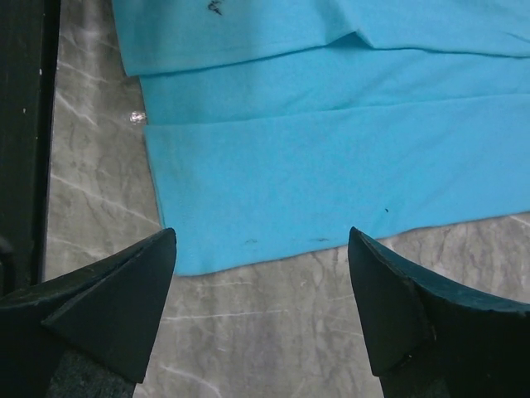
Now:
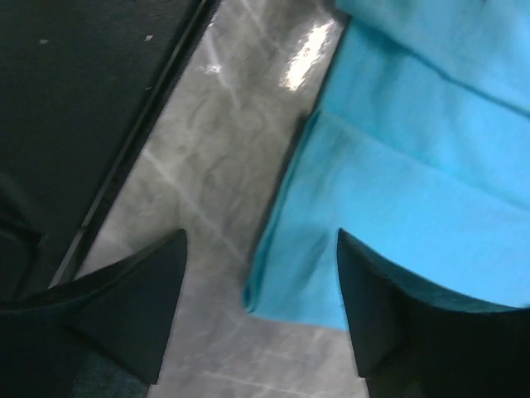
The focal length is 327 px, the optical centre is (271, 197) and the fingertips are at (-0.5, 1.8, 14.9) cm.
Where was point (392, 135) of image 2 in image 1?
[208, 115]
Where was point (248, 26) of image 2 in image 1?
[78, 77]
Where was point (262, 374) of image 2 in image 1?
[214, 305]
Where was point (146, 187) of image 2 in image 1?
[62, 197]
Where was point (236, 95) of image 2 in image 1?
[90, 118]
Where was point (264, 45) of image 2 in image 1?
[93, 83]
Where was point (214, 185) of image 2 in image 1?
[105, 177]
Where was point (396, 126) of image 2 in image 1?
[206, 109]
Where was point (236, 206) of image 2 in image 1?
[126, 185]
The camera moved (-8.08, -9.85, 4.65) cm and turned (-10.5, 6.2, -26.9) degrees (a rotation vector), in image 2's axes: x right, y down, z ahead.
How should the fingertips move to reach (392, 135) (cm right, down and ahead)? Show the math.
Match in image 1: (208, 115)
Lens distortion: small
With the camera's turn undone = (208, 115) rotated by (10.5, -6.2, 26.9) degrees = (229, 16)
Disparity in x = 229 - 392 = -163 px
Pixels from centre = 229 - 271 = -42 px
Depth = (focal length * move right - pixels from centre * move ahead) / disparity = (327 * (-8.08) - (-42) * 4.65) / (-163) = (-2642.16 - (-195.3)) / (-163) = -2446.86 / (-163) = 15.0 cm
Right of the camera = (x - centre x) * depth / focal length = (392 - 271) * 15.0 / 327 = 5.6 cm
Down from the camera = (y - centre y) * depth / focal length = (135 - 197) * 15.0 / 327 = -2.8 cm
From the fingertips = (right, down, depth) - fingertips = (5.6, -2.8, 15.0) - (-0.5, 1.8, 14.9) = (6.1, -4.6, 0.1) cm
If I closed now, would that point be between the fingertips? no
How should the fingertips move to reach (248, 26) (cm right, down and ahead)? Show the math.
Match in image 1: (78, 77)
Lens distortion: small
With the camera's turn undone = (78, 77) rotated by (10.5, -6.2, 26.9) degrees = (108, -108)
Disparity in x = 108 - 248 = -140 px
Pixels from centre = 108 - 271 = -163 px
Depth = (focal length * move right - pixels from centre * move ahead) / disparity = (327 * (-8.08) - (-163) * 4.65) / (-140) = (-2642.16 - (-757.95)) / (-140) = -1884.21 / (-140) = 13.5 cm
Right of the camera = (x - centre x) * depth / focal length = (248 - 271) * 13.5 / 327 = -0.9 cm
Down from the camera = (y - centre y) * depth / focal length = (26 - 197) * 13.5 / 327 = -7.1 cm
From the fingertips = (right, down, depth) - fingertips = (-0.9, -7.1, 13.5) - (-0.5, 1.8, 14.9) = (-0.4, -8.9, -1.4) cm
If I closed now, would that point be between the fingertips? no
